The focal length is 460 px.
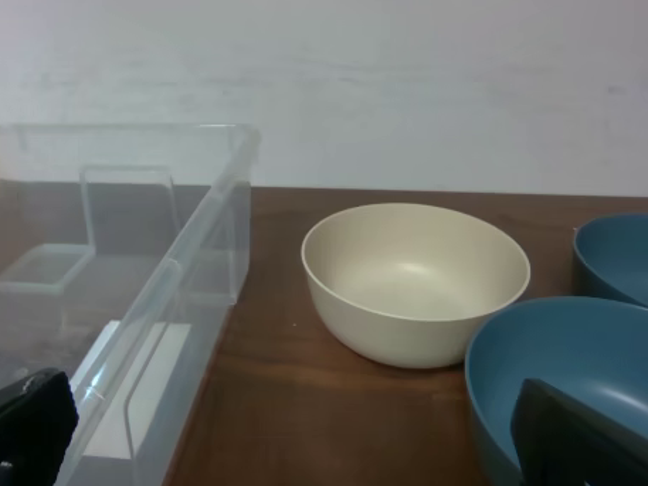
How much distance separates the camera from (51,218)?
1.492 feet

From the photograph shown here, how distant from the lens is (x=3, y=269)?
417mm

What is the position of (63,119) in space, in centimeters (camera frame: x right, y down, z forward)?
(-35.4, -16.8, 59.6)

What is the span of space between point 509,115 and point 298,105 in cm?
24.9

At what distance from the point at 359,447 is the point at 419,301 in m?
0.16

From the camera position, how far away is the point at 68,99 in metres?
0.58

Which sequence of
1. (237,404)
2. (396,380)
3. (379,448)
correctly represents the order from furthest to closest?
(396,380)
(237,404)
(379,448)

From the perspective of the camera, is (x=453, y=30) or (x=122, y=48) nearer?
(x=453, y=30)

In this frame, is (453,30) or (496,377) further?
(453,30)

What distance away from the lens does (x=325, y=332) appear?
14.54 inches

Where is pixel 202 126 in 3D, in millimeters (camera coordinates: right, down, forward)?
(-108, -103, 398)

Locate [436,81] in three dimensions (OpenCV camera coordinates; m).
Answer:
(0.128, -0.186, 0.540)

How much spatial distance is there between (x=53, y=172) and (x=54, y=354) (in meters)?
0.19

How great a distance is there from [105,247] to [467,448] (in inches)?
14.90

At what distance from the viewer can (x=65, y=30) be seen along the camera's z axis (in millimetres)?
541

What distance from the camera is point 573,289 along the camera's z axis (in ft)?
1.23

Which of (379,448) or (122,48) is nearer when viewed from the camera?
(379,448)

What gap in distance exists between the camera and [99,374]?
0.15 meters

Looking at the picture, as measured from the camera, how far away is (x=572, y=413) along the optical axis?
0.260 feet

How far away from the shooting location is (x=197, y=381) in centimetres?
31.4

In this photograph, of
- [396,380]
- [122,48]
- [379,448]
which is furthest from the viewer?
[122,48]

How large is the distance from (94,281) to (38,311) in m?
0.05

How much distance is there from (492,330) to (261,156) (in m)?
0.40
